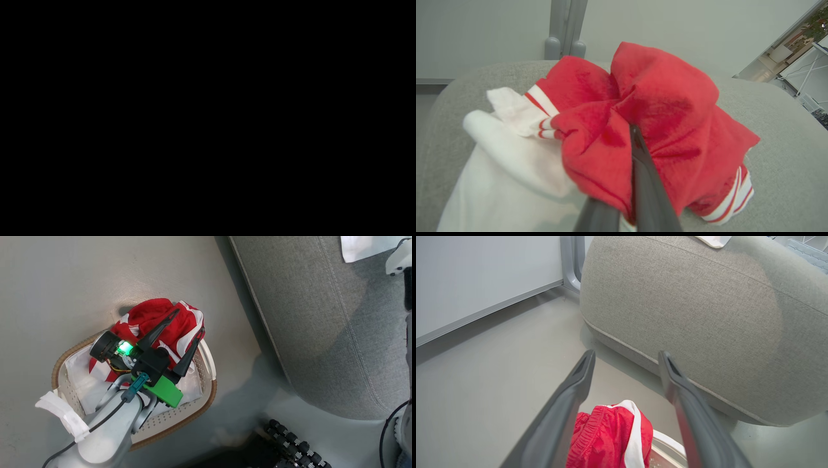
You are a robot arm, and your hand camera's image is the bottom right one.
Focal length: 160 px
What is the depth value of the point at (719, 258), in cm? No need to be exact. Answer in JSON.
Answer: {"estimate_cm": 23}
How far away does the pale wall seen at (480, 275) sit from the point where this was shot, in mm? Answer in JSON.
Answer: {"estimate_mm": 360}
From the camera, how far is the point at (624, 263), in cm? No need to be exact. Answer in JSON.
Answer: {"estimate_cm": 27}
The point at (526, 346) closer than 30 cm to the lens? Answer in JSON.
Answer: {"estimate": false}
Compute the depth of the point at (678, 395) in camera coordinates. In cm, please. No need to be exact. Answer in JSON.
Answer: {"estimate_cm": 8}
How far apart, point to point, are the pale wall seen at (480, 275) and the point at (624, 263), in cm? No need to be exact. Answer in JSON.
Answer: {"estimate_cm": 36}
